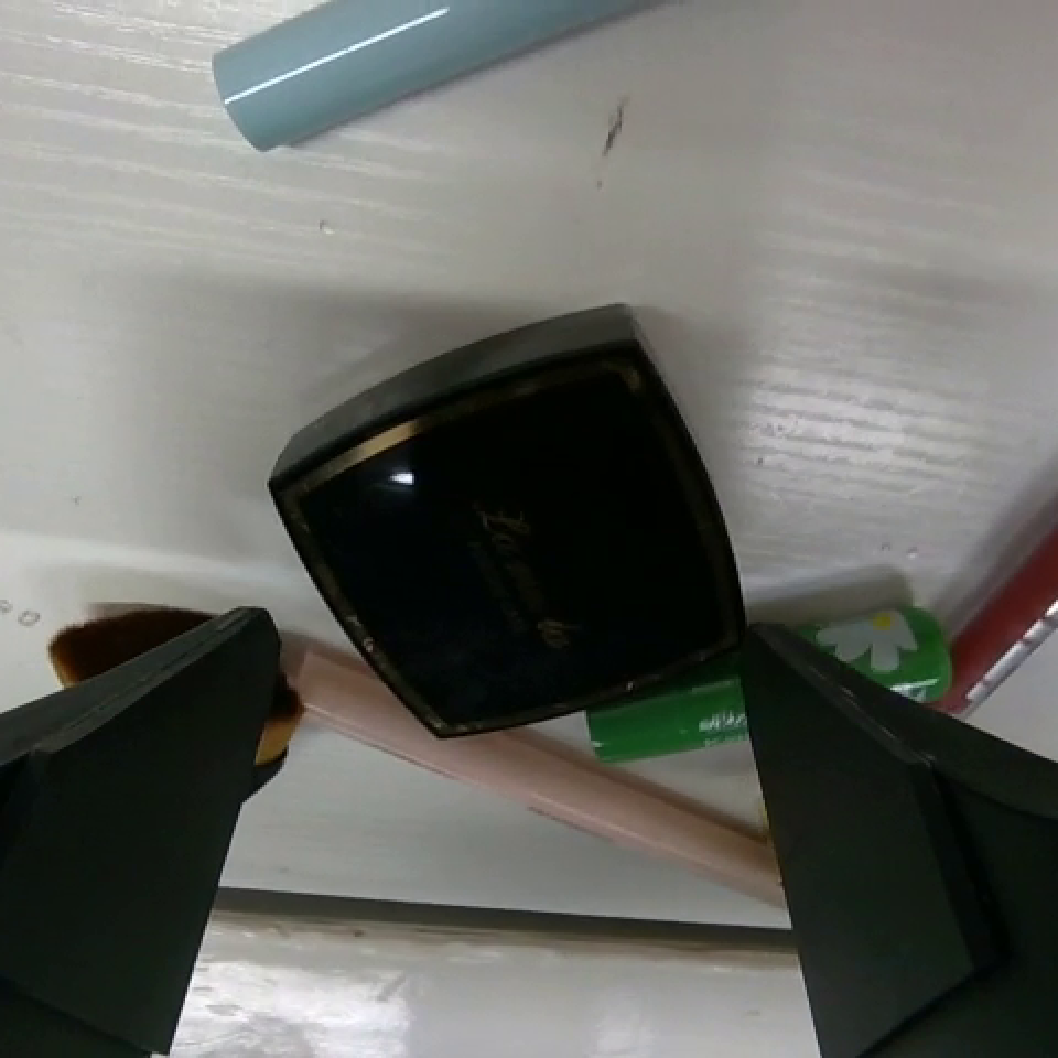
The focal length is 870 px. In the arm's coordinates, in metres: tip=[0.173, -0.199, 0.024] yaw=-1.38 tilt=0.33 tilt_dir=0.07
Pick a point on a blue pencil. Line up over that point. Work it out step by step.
Blue pencil: at (417, 56)
Going straight down, the gripper lands at: (502, 633)
Gap right in the picture ≈ -0.010 m
Gap up in the picture ≈ 0.087 m
Picture right, in the arm's axes = (cos(yaw), sin(yaw)) = (cos(-1.38), sin(-1.38)) = (0.190, -0.982)
Picture up, in the arm's axes = (-sin(yaw), cos(yaw)) = (0.982, 0.190)
Move = gap right * picture right + gap up * picture up = -0.010 * (0.190, -0.982) + 0.087 * (0.982, 0.190) = (0.084, 0.026) m
New position = tip + move = (0.173, -0.199) + (0.084, 0.026) = (0.257, -0.173) m
Length of the move = sqrt(0.084^2 + 0.026^2) = 0.088 m
Lined up already (within 0.02 m)? 0.088 >= 0.02, so no
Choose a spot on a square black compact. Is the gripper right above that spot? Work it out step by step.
Square black compact: at (516, 552)
Going straight down, the gripper lands at: (502, 633)
Gap right in the picture ≈ 0.002 m
Gap up in the picture ≈ 0.018 m
Picture right, in the arm's axes = (cos(yaw), sin(yaw)) = (cos(-1.38), sin(-1.38)) = (0.190, -0.982)
Picture up, in the arm's axes = (-sin(yaw), cos(yaw)) = (0.982, 0.190)
Move = gap right * picture right + gap up * picture up = 0.002 * (0.190, -0.982) + 0.018 * (0.982, 0.190) = (0.018, 0.001) m
New position = tip + move = (0.173, -0.199) + (0.018, 0.001) = (0.191, -0.198) m
Length of the move = sqrt(0.018^2 + 0.001^2) = 0.018 m
Lined up (within 0.02 m)? 0.018 < 0.02, so yes
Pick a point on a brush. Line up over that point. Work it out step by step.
Brush: at (538, 774)
Going straight down, the gripper lands at: (502, 633)
Gap right in the picture ≈ 0.008 m
Gap up in the picture ≈ -0.045 m
Picture right, in the arm's axes = (cos(yaw), sin(yaw)) = (cos(-1.38), sin(-1.38)) = (0.190, -0.982)
Picture up, in the arm's axes = (-sin(yaw), cos(yaw)) = (0.982, 0.190)
Move = gap right * picture right + gap up * picture up = 0.008 * (0.190, -0.982) + (-0.045) * (0.982, 0.190) = (-0.043, -0.016) m
New position = tip + move = (0.173, -0.199) + (-0.043, -0.016) = (0.130, -0.215) m
Length of the move = sqrt((-0.043)^2 + (-0.016)^2) = 0.046 m
Lined up already (within 0.02 m)? 0.046 >= 0.02, so no
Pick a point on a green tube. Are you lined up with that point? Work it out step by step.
Green tube: at (697, 715)
Going straight down, the gripper lands at: (502, 633)
Gap right in the picture ≈ 0.037 m
Gap up in the picture ≈ -0.020 m
Picture right, in the arm's axes = (cos(yaw), sin(yaw)) = (cos(-1.38), sin(-1.38)) = (0.190, -0.982)
Picture up, in the arm's axes = (-sin(yaw), cos(yaw)) = (0.982, 0.190)
Move = gap right * picture right + gap up * picture up = 0.037 * (0.190, -0.982) + (-0.020) * (0.982, 0.190) = (-0.013, -0.040) m
New position = tip + move = (0.173, -0.199) + (-0.013, -0.040) = (0.160, -0.239) m
Length of the move = sqrt((-0.013)^2 + (-0.040)^2) = 0.042 m
Lined up (within 0.02 m)? 0.042 >= 0.02, so no
